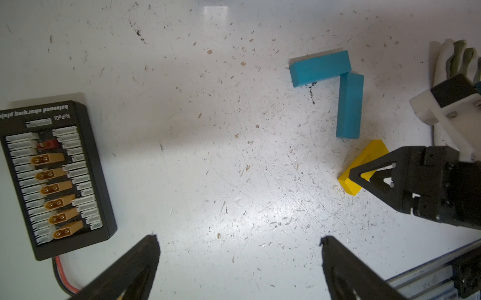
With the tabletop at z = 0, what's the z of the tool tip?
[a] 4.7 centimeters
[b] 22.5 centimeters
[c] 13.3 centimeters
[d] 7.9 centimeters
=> c
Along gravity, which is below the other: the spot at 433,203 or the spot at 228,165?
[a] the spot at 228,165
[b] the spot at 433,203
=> a
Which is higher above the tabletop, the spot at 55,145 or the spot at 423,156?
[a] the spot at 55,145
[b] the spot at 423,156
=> b
